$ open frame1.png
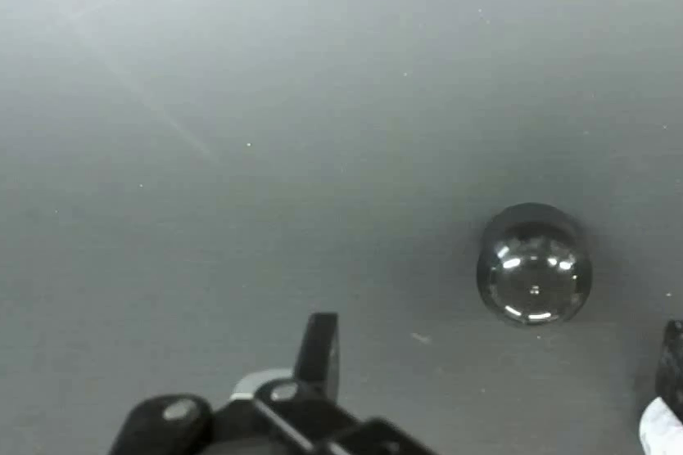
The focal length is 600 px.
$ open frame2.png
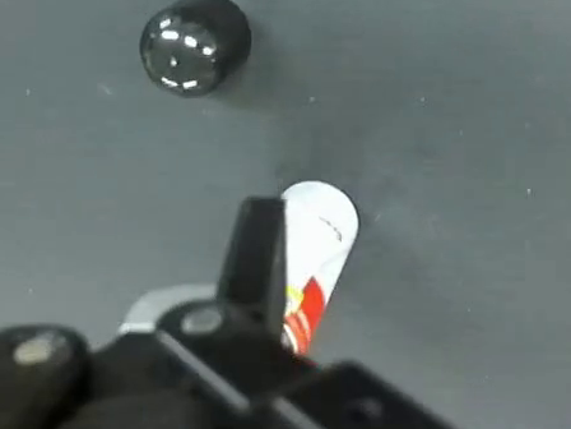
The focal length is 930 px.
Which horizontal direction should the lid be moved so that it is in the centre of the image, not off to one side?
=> Right.
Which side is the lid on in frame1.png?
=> Right.
